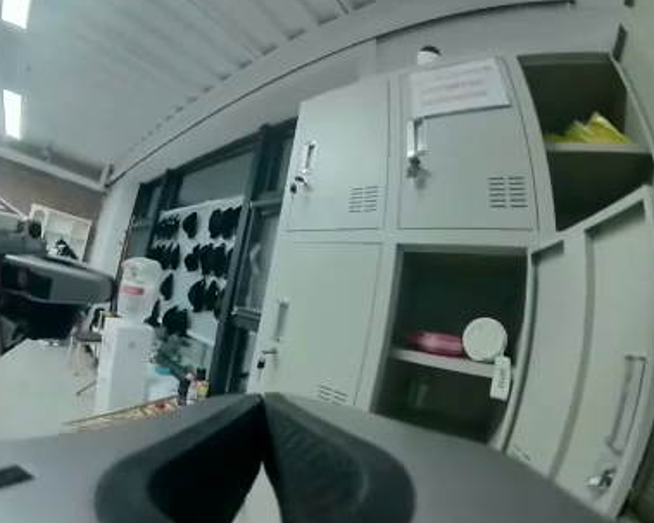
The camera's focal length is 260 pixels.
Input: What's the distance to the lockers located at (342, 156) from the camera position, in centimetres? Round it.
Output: approximately 65 cm
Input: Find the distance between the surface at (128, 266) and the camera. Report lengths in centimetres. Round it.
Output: approximately 149 cm
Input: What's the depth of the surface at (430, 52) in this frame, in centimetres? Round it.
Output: approximately 61 cm
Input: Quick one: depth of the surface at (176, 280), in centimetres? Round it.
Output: approximately 224 cm
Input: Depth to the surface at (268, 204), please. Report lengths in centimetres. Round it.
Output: approximately 178 cm
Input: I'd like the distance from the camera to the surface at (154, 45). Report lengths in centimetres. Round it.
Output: approximately 135 cm
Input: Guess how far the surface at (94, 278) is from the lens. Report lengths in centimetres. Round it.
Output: approximately 17 cm
